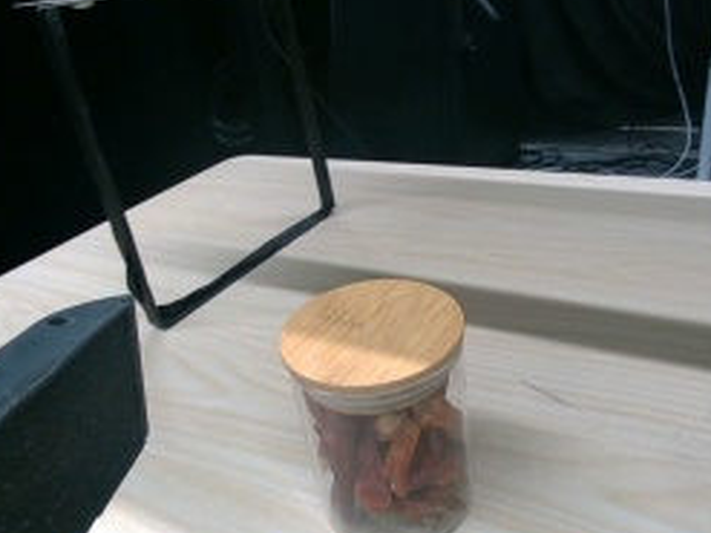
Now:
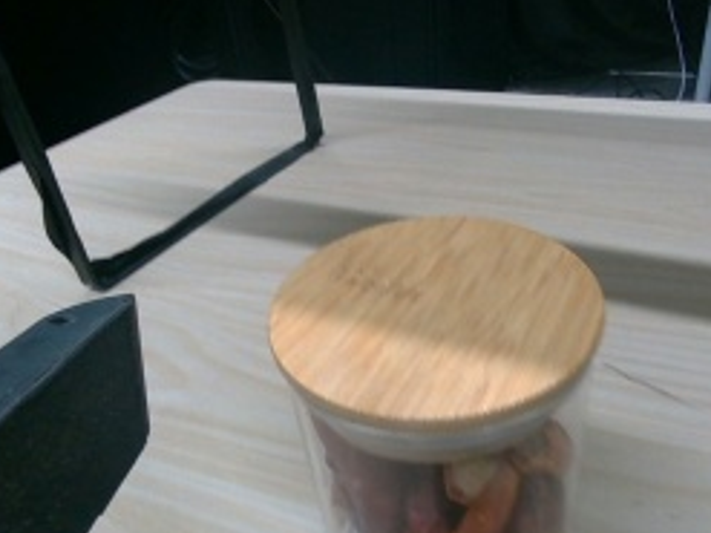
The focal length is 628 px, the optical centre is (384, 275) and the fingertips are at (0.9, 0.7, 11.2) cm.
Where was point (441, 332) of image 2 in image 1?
[372, 344]
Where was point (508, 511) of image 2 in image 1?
[413, 448]
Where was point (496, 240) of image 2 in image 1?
[414, 294]
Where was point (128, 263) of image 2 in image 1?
[183, 308]
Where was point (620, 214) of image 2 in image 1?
[556, 271]
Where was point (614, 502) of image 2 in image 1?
[508, 467]
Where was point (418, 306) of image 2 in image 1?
[362, 331]
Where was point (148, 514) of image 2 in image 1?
[201, 475]
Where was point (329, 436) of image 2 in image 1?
[313, 406]
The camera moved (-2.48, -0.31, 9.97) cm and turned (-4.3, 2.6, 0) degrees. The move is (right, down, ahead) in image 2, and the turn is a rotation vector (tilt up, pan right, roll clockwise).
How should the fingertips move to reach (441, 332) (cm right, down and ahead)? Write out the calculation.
Same point in image 1: (372, 344)
Lens distortion: small
Without the rotation = (372, 344) rotated by (4.3, -2.6, 0) degrees = (344, 297)
Shift in x = 344 - 441 = -97 px
Pixels from centre = 344 - 384 = -40 px
Depth = (focal length · move right - pixels from centre · move ahead) / shift = (628 · (-2.48) - (-40) · 9.97) / (-97) = (-1557.44 - (-398.8)) / (-97) = -1158.64 / (-97) = 11.9 cm
Right of the camera = (x - centre x) · depth / focal length = (441 - 384) · 11.9 / 628 = 1.1 cm
Down from the camera = (y - centre y) · depth / focal length = (332 - 275) · 11.9 / 628 = 1.1 cm
Offset = (right, down, depth) - fingertips = (1.1, 1.1, 11.9) - (0.9, 0.7, 11.2) = (0.2, 0.4, 0.7) cm
Is that point where the fingertips would close? maybe
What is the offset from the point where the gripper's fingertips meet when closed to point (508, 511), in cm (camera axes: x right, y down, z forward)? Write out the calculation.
Same point in image 1: (413, 448)
Lens distortion: small
Without the rotation = (413, 448) rotated by (4.3, -2.6, 0) degrees = (384, 398)
Shift in x = 384 - 508 = -124 px
Pixels from centre = 384 - 384 = 0 px
Depth = (focal length · move right - pixels from centre · move ahead) / shift = (628 · (-2.48) - 0 · 9.97) / (-124) = (-1557.44 - 0) / (-124) = -1557.44 / (-124) = 12.6 cm
Right of the camera = (x - centre x) · depth / focal length = (508 - 384) · 12.6 / 628 = 2.5 cm
Down from the camera = (y - centre y) · depth / focal length = (511 - 275) · 12.6 / 628 = 4.7 cm
Offset = (right, down, depth) - fingertips = (2.5, 4.7, 12.6) - (0.9, 0.7, 11.2) = (1.6, 4.0, 1.4) cm
Is that point where the fingertips would close? no
